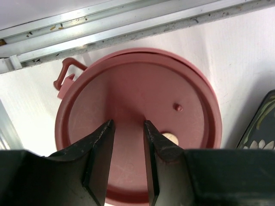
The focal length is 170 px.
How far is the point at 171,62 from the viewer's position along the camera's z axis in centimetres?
13.2

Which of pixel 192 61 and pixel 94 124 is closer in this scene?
pixel 94 124

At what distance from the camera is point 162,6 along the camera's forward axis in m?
0.219

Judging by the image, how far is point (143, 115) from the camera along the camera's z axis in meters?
0.151

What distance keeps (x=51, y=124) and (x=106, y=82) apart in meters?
0.132

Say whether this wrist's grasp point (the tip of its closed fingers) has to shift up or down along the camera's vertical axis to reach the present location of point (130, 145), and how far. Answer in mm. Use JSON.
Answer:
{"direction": "down", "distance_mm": 22}

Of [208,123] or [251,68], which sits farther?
[251,68]

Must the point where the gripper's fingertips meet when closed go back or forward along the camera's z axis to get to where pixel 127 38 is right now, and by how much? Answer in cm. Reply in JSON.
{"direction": "forward", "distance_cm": 6.2}

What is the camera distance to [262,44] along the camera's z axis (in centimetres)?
19.4

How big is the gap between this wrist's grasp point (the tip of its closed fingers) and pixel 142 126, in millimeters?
13

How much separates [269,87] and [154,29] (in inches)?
6.33

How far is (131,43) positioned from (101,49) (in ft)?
0.121

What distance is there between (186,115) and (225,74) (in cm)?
9.7

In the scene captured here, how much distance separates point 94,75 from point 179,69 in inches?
2.69

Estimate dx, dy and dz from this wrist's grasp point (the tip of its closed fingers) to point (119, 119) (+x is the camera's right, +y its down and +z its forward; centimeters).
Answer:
(-0.8, -0.3, 0.2)

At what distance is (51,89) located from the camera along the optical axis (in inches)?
8.37

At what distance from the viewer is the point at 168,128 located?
15.4 cm

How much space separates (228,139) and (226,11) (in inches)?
6.49

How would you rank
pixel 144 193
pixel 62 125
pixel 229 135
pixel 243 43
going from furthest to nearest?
1. pixel 229 135
2. pixel 243 43
3. pixel 144 193
4. pixel 62 125

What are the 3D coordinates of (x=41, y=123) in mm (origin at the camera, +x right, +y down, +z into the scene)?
(-126, 25, 227)

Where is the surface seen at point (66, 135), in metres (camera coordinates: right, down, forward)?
(-0.061, 0.027, 0.152)

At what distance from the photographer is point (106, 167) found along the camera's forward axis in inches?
4.41

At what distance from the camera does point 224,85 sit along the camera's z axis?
20.9cm

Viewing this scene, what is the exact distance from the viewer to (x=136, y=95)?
0.145 meters

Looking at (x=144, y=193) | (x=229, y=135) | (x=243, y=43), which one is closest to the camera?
(x=144, y=193)

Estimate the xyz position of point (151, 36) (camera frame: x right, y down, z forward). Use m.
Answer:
(0.020, -0.078, 0.193)

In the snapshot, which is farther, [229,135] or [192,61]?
[229,135]
